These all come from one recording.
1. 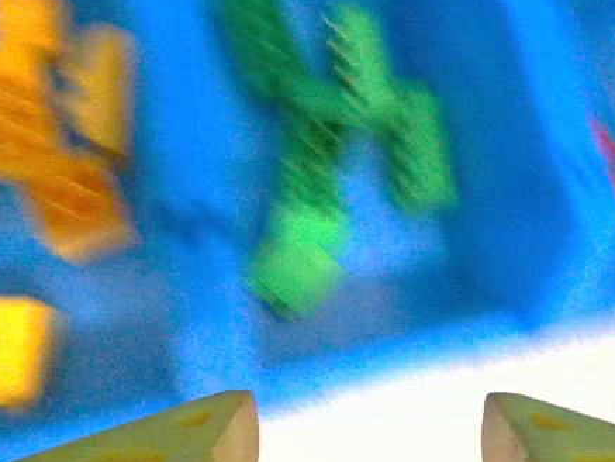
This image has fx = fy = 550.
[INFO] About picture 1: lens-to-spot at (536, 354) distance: 306 millimeters.
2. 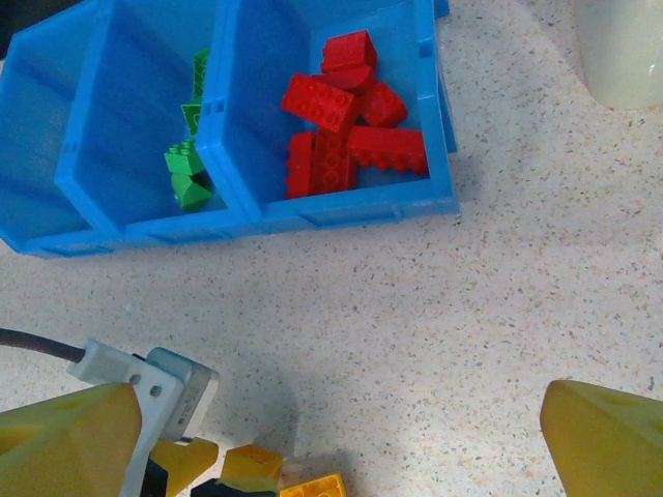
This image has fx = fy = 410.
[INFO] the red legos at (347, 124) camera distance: 322 millimeters.
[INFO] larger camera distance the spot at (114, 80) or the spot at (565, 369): The spot at (114, 80).
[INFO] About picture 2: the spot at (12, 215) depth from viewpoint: 425 millimeters.
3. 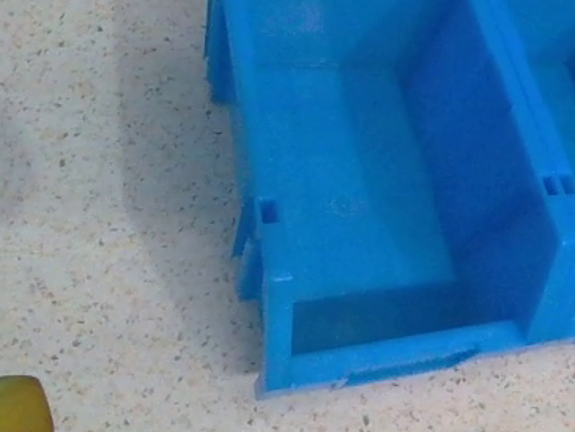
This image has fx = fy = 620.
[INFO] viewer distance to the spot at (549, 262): 293 millimeters.
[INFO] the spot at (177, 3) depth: 443 millimeters.
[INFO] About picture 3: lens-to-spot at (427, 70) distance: 398 millimeters.
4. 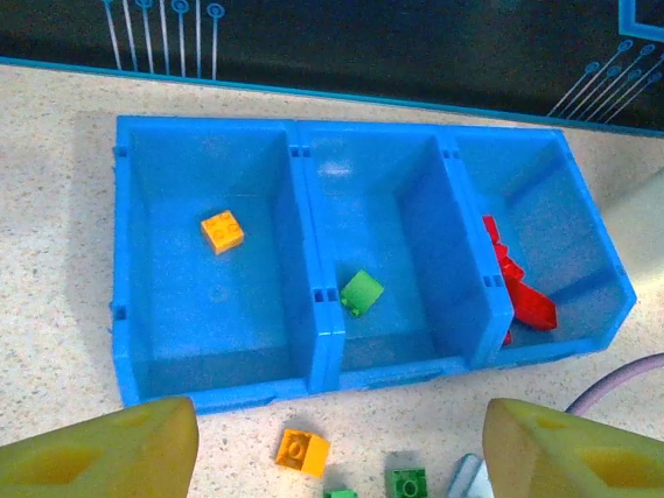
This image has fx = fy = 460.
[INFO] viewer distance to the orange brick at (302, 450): 384 millimeters.
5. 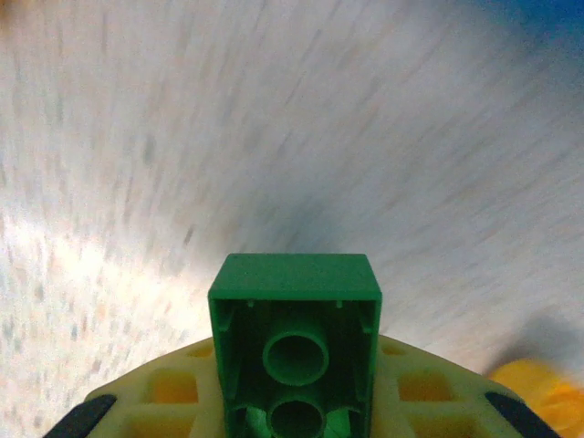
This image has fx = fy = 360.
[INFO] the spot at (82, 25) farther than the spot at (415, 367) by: 27 millimeters.
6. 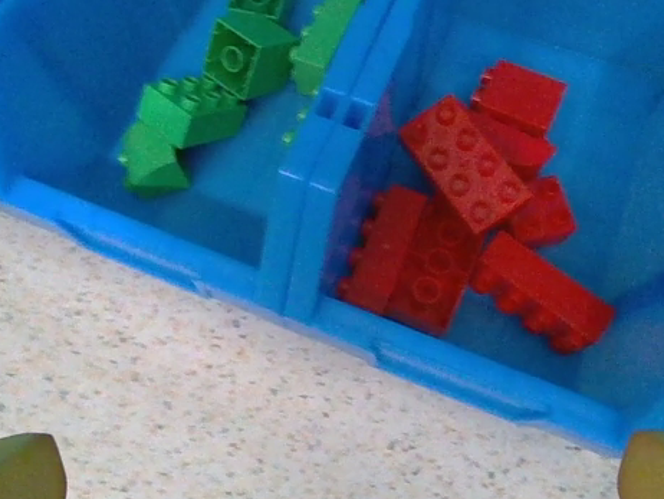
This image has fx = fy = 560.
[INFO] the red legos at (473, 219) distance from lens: 257 millimeters.
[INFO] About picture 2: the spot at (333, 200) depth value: 286 millimeters.
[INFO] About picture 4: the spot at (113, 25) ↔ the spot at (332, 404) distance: 467 millimeters.
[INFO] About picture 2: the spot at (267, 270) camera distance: 363 millimeters.
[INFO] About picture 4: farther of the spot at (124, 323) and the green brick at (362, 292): The green brick at (362, 292).
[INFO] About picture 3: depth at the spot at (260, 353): 352 millimeters.
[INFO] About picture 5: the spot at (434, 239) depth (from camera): 129 millimeters.
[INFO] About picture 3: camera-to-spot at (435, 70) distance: 388 millimeters.
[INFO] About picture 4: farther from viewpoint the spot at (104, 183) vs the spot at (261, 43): The spot at (261, 43).
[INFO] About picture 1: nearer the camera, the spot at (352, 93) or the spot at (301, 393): The spot at (301, 393).
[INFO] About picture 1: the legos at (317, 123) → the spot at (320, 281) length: 76 millimeters.
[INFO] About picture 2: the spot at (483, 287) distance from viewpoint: 285 millimeters.
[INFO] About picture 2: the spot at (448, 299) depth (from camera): 293 millimeters.
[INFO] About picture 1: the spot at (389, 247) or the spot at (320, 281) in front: The spot at (320, 281).
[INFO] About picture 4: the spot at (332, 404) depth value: 428 millimeters.
